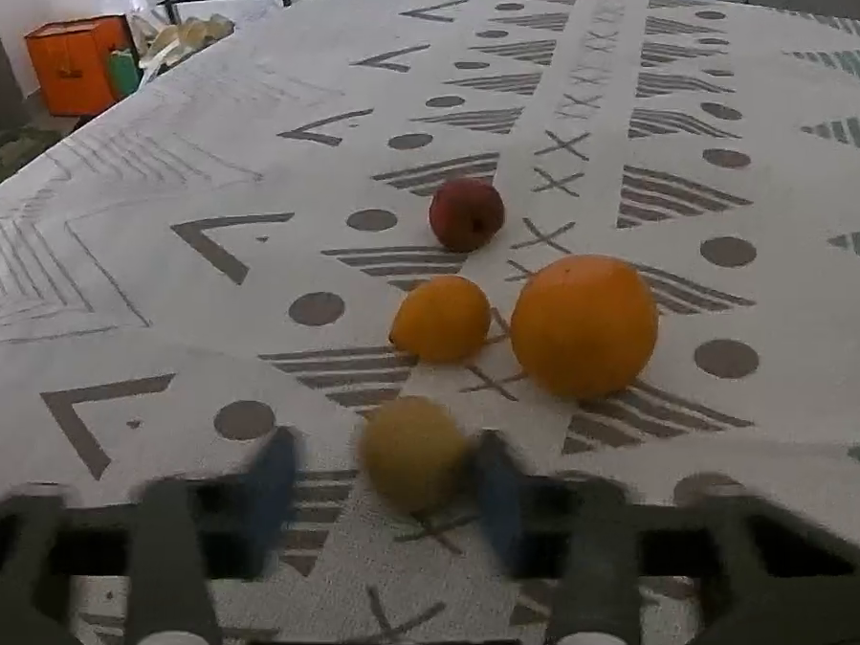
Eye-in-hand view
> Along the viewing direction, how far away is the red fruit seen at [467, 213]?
roughly 23.1 centimeters
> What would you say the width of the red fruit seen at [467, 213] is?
roughly 2.5 centimeters
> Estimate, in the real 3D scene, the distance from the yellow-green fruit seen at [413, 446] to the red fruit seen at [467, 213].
roughly 11.2 centimeters
